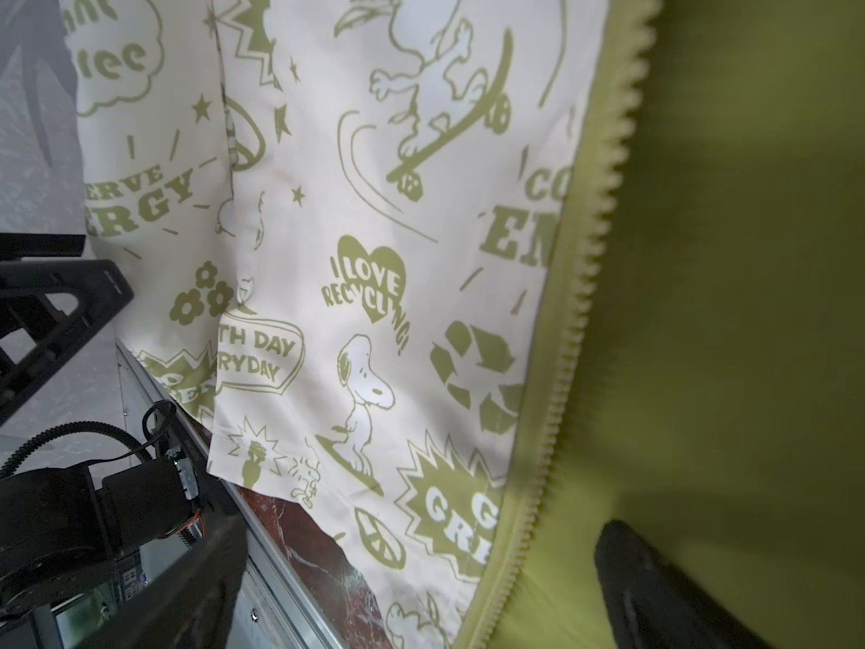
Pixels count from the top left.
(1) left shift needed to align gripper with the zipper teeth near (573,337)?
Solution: No.
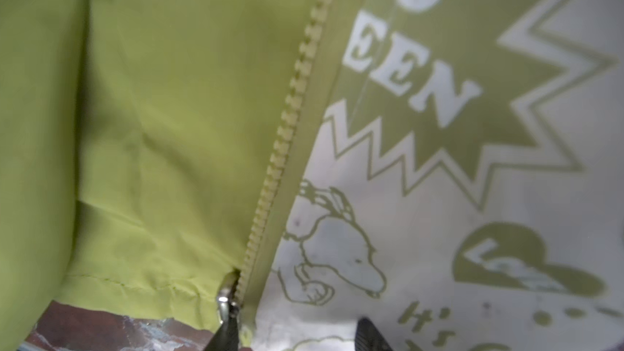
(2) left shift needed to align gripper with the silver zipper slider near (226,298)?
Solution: Yes.
